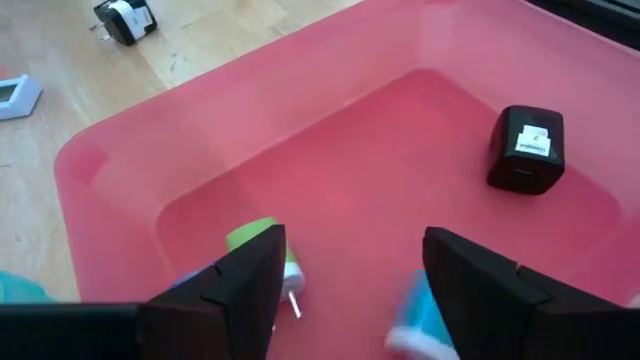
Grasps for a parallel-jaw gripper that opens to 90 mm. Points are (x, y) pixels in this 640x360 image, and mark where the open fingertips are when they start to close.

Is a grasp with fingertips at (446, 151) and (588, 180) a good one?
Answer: Yes

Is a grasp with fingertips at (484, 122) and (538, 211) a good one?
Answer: Yes

